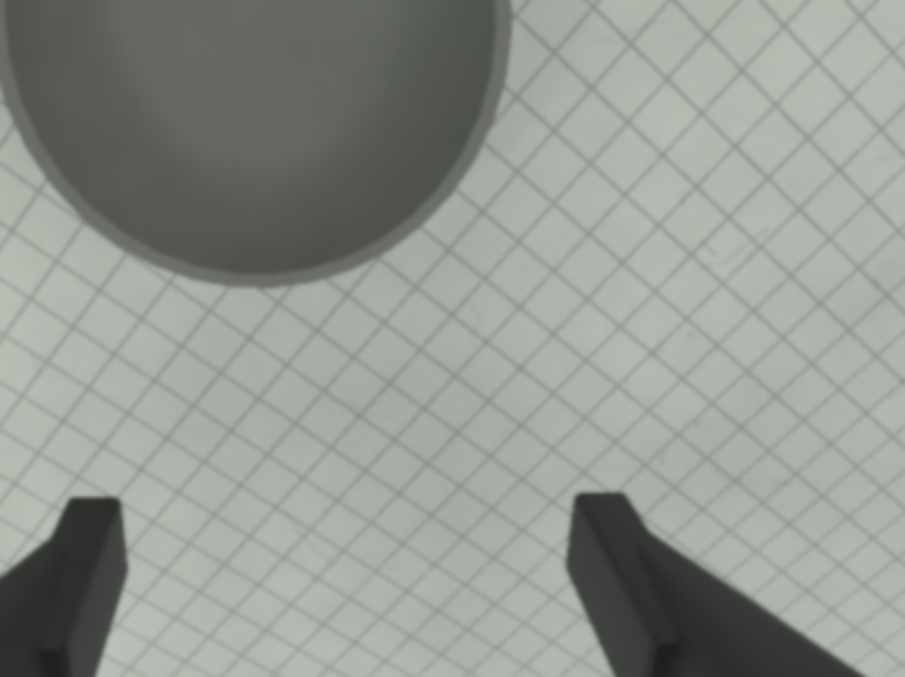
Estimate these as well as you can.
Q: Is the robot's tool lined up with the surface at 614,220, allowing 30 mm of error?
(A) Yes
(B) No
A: B
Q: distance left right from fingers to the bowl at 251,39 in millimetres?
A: left: 16 mm
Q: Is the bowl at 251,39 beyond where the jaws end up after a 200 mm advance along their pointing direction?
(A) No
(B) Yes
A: A
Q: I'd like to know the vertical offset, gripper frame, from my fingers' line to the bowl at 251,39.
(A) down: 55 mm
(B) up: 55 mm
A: B
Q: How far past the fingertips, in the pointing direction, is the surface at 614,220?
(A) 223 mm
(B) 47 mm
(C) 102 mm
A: C
